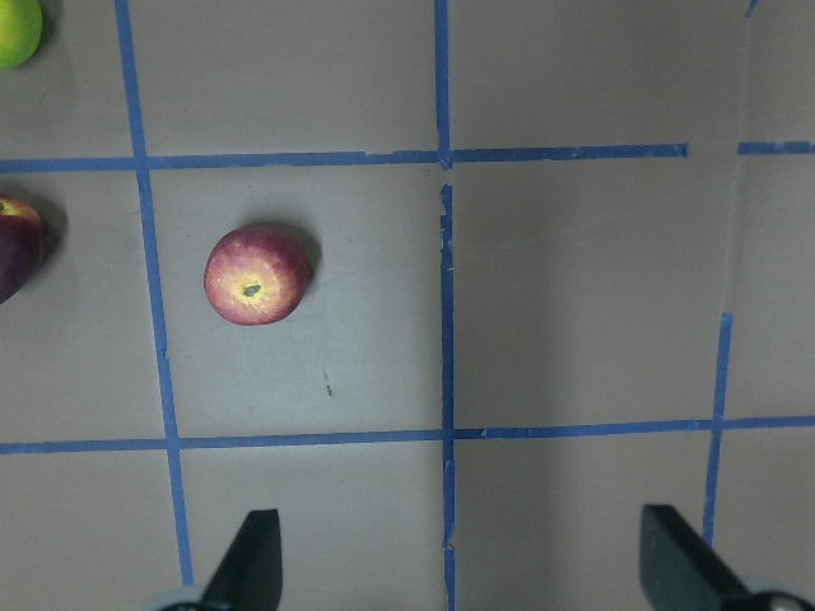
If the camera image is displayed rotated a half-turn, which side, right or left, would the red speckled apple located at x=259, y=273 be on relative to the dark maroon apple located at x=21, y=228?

left

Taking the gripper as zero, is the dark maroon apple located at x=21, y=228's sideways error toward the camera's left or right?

left

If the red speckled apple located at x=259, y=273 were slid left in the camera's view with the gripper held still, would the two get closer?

no

